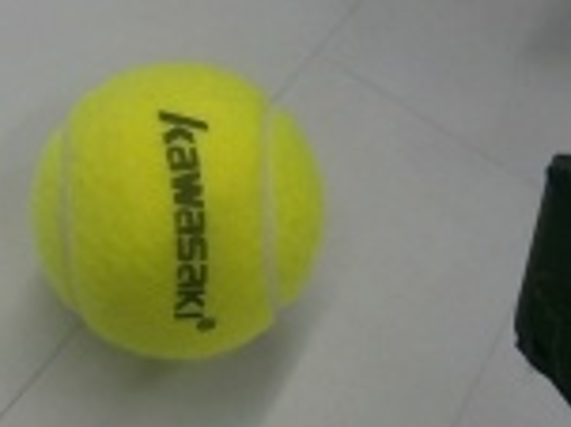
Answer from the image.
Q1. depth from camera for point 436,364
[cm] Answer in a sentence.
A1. Point 436,364 sits 22.9 centimetres from the camera.

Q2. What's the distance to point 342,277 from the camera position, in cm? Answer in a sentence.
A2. Point 342,277 lies at roughly 23.6 centimetres from the camera.

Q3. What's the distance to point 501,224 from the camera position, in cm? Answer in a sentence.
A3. In this image, the depth of point 501,224 is roughly 26.5 centimetres.

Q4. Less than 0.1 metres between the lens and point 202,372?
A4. No

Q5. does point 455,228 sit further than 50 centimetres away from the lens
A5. No

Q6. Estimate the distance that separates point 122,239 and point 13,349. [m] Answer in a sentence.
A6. A string stretched from point 122,239 to point 13,349 would measure 0.055 metres.

